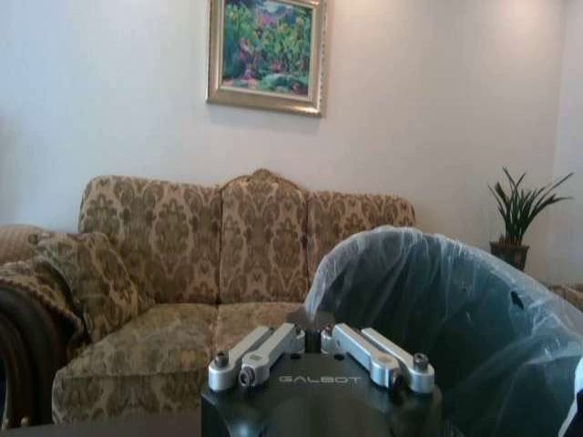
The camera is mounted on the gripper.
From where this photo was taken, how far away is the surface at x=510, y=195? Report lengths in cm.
257.8

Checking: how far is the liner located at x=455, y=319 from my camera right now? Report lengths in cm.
30.6

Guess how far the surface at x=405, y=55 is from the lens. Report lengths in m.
2.309

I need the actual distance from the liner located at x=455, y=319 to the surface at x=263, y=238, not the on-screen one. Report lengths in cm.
154.4

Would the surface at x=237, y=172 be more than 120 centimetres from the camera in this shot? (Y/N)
Y

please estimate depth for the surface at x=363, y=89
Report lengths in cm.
225.2

